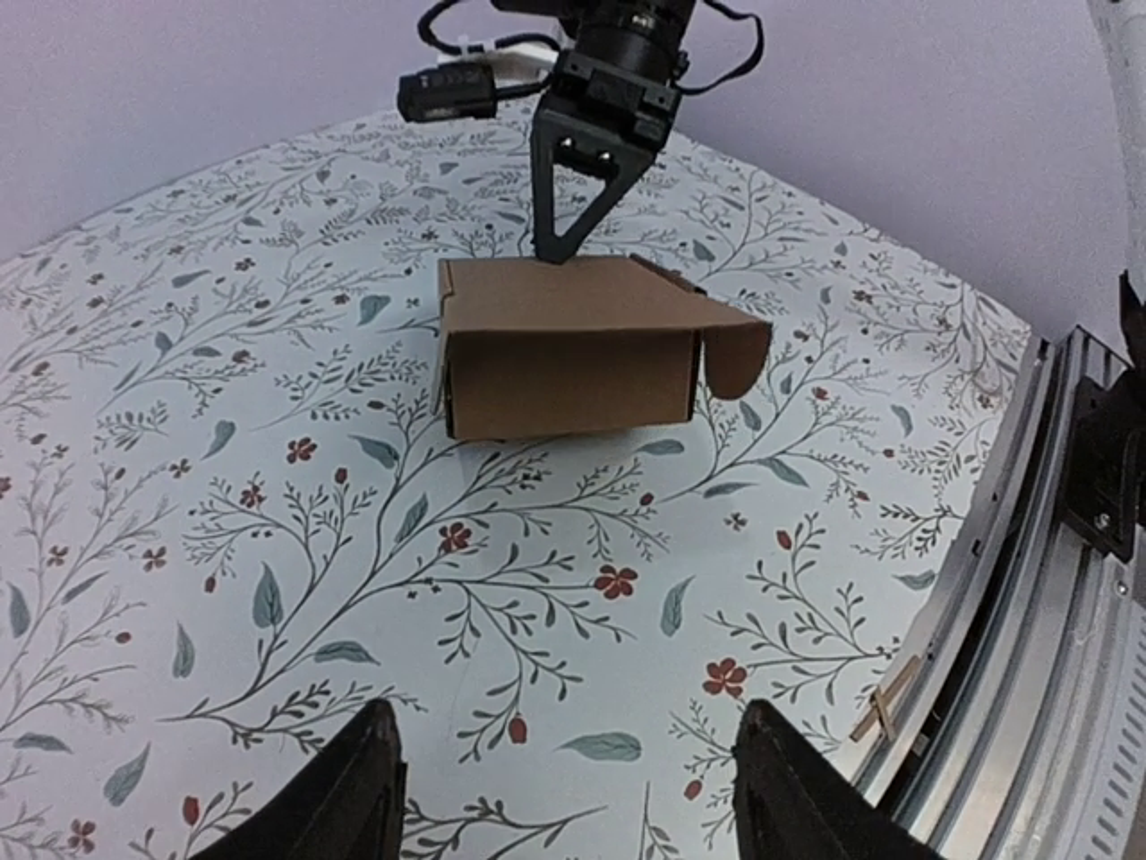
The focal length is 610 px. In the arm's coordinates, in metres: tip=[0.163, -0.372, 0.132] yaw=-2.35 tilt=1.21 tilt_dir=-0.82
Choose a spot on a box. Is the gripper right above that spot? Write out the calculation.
Box: at (534, 384)
Where the gripper would land: (530, 820)
Offset right in the picture ≈ -0.008 m
Offset up in the picture ≈ 0.153 m
Picture right, in the arm's axes = (cos(yaw), sin(yaw)) = (cos(-2.35), sin(-2.35)) = (-0.703, -0.711)
Picture up, in the arm's axes = (-sin(yaw), cos(yaw)) = (0.711, -0.703)
Move = offset right × picture right + offset up × picture up = -0.008 × (-0.703, -0.711) + 0.153 × (0.711, -0.703) = (0.114, -0.102) m
Goal = tip + move = (0.163, -0.372) + (0.114, -0.102) = (0.277, -0.474) m
Length of the move = √(0.114² + (-0.102)²) = 0.153 m
Lined up (within 0.02 m)? 0.153 ≥ 0.02, so no
